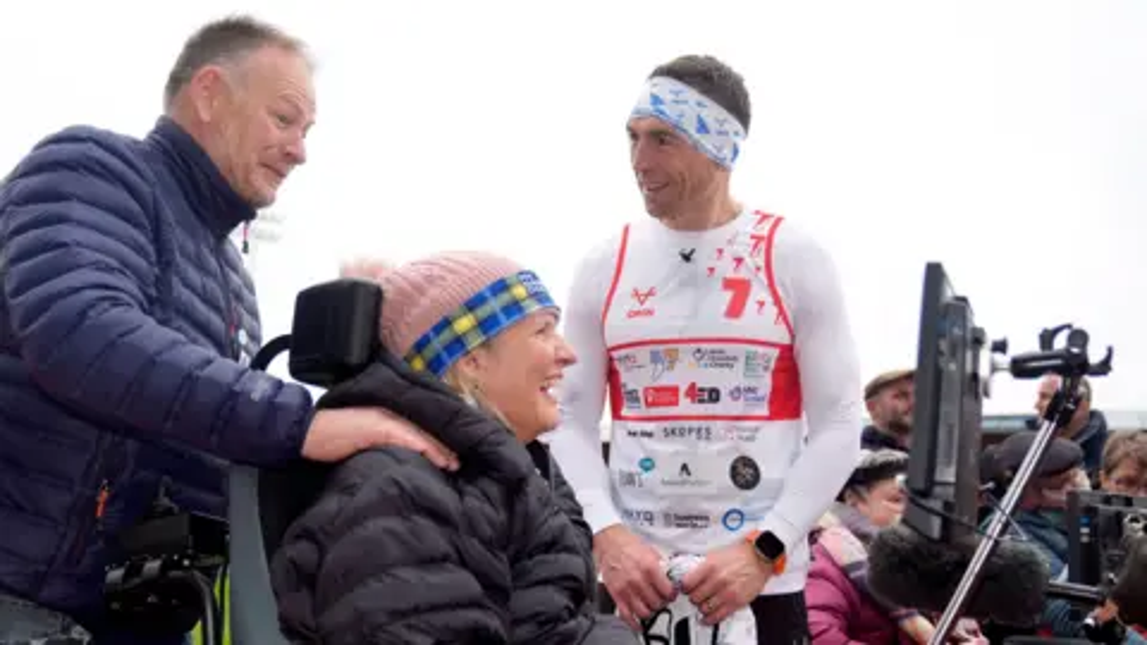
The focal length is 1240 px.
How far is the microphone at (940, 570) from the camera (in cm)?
226.8
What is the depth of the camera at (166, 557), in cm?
178.6
